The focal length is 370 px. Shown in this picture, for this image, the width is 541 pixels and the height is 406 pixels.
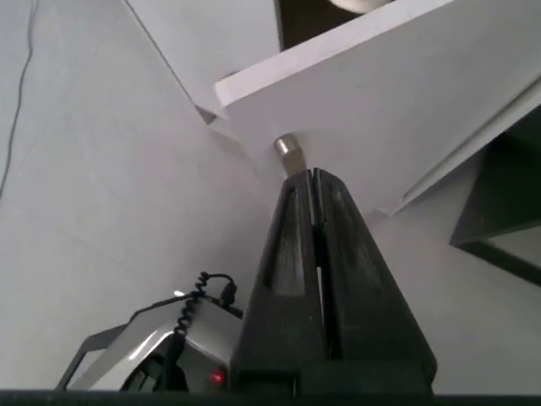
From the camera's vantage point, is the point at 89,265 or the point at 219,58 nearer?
the point at 219,58

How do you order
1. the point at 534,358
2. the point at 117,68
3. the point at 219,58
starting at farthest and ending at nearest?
the point at 117,68 > the point at 534,358 > the point at 219,58

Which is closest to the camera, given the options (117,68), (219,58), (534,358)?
(219,58)

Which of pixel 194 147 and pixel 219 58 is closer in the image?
pixel 219 58

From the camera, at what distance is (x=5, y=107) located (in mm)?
1215

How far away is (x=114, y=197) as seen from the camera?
110.4 centimetres

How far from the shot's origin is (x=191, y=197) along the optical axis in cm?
106.7

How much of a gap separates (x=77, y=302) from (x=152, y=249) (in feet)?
0.844

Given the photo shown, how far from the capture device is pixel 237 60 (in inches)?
19.97

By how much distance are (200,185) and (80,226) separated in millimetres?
379

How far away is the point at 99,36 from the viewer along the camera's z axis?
121.9 centimetres

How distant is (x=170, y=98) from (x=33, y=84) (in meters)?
0.484

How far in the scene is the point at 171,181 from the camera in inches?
42.67

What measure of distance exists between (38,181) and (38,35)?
20.31 inches

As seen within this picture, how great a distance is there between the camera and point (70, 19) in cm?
124.1

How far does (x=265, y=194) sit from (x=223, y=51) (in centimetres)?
55.7

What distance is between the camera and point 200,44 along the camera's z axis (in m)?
0.513

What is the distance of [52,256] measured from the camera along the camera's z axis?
1100 mm

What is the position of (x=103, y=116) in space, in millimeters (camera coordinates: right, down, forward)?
(-519, -268, 1161)

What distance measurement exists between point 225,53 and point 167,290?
0.725m

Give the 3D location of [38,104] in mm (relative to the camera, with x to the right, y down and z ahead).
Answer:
(-742, -317, 1205)

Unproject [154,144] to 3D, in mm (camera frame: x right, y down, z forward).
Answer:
(-345, -174, 1114)

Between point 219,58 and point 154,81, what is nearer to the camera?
point 219,58
